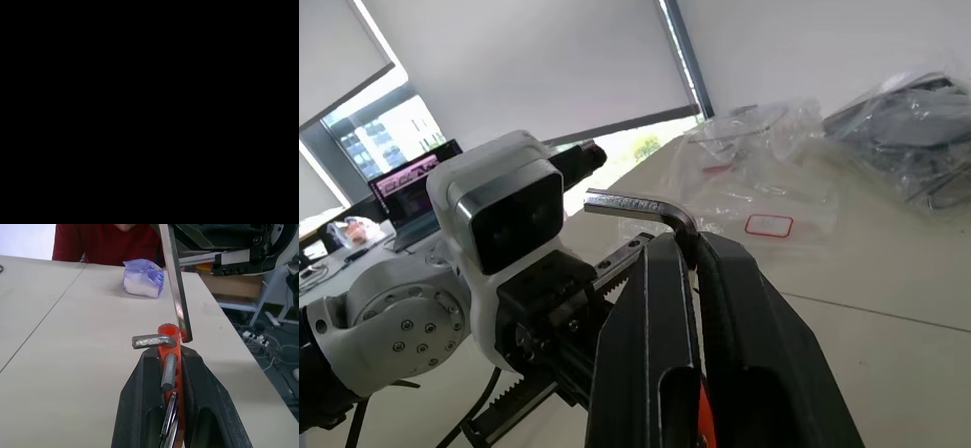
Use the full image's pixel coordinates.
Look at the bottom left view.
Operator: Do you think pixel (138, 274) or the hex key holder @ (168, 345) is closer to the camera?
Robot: The hex key holder @ (168, 345).
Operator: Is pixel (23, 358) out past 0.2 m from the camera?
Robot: Yes.
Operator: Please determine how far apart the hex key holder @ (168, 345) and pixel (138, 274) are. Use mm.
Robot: Approx. 404 mm.
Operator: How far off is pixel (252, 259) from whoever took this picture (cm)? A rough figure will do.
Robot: Approx. 14 cm.
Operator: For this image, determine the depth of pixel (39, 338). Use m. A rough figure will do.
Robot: Approx. 0.30 m.
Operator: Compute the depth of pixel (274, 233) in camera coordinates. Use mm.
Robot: Approx. 128 mm.
